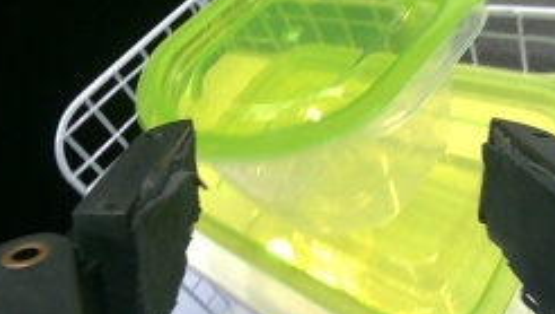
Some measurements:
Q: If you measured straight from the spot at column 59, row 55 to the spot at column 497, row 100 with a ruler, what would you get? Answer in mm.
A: 1119
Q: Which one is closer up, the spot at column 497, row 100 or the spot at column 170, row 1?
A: spot at column 497, row 100
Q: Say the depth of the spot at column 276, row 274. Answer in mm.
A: 166
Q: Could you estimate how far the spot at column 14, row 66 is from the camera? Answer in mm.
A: 1064
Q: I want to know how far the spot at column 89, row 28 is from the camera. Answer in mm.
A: 1142
